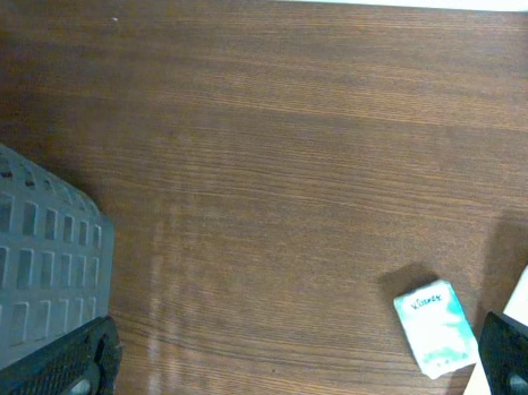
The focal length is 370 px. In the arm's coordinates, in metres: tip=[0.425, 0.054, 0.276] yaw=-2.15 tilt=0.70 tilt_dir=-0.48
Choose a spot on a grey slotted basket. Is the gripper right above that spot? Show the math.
Grey slotted basket: at (25, 231)
Where the gripper would land: (325, 306)
Error right in the image ≈ -0.209 m
Error up in the image ≈ 0.053 m
Image right, in the arm's axes = (cos(yaw), sin(yaw)) = (cos(-2.15), sin(-2.15)) = (-0.547, -0.837)
Image up, in the arm's axes = (-sin(yaw), cos(yaw)) = (0.837, -0.547)
Move = error right × image right + error up × image up = -0.209 × (-0.547, -0.837) + 0.053 × (0.837, -0.547) = (0.159, 0.146) m
New position = tip + move = (0.425, 0.054) + (0.159, 0.146) = (0.584, 0.200) m
Length of the move = √(0.159² + 0.146²) = 0.216 m
Lined up (within 0.02 m)? 0.216 ≥ 0.02, so no
